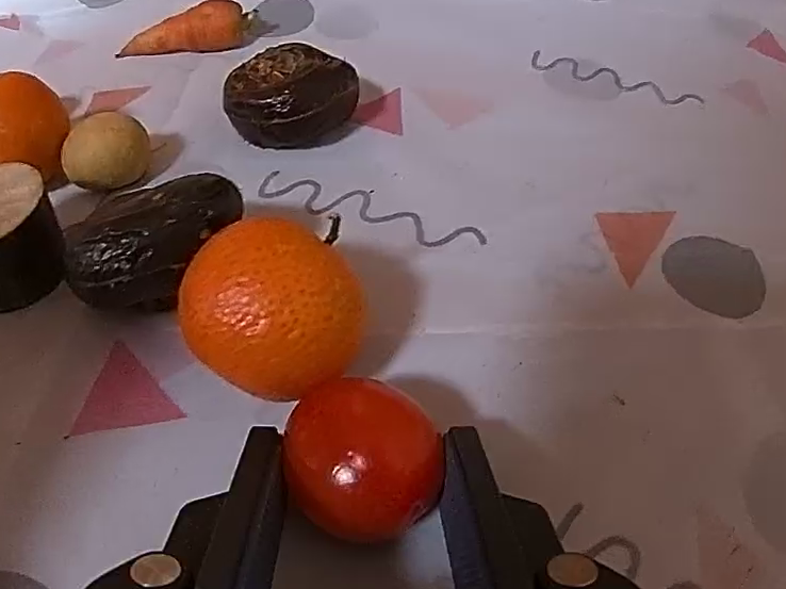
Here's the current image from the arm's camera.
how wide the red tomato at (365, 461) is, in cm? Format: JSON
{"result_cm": 3}
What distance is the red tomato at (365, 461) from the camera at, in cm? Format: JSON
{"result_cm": 11}
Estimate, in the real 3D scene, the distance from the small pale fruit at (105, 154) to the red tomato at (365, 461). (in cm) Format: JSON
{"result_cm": 13}
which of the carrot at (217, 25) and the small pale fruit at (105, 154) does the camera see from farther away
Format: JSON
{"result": "carrot"}
